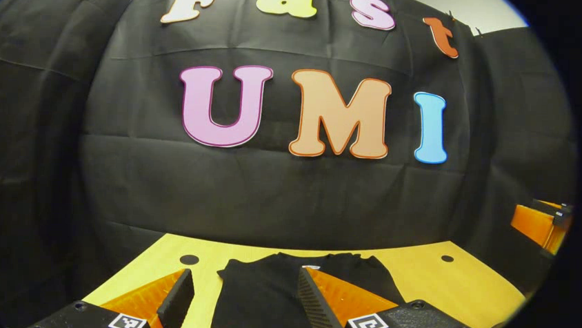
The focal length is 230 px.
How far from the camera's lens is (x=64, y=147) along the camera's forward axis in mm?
430

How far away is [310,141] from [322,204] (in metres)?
0.221

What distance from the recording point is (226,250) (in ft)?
1.770

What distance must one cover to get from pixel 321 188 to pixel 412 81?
0.571m

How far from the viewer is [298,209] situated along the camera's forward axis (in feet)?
2.141

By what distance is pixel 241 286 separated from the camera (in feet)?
1.166

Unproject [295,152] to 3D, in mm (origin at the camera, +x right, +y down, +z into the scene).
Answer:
(14, -39, 644)

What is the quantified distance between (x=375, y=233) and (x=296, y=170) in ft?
1.241

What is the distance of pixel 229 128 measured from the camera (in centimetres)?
62.2

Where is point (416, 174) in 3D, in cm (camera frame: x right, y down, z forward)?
(45.0, 3.9, 68.7)

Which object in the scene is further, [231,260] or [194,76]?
[194,76]

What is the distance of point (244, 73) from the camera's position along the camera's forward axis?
2.018 ft

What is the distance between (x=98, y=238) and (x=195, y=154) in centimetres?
58.5

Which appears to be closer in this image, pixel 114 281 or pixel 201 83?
pixel 114 281

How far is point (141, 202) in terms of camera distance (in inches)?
23.10

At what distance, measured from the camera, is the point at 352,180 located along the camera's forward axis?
2.185ft

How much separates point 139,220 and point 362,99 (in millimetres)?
874

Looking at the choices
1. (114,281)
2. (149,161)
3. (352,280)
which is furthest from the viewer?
(149,161)

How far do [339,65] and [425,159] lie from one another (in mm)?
469

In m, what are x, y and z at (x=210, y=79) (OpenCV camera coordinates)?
(-0.245, -0.311, 0.613)

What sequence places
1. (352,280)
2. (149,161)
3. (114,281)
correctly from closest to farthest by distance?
(114,281) → (352,280) → (149,161)

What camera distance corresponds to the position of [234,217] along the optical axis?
63.4 cm

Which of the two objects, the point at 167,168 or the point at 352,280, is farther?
the point at 167,168
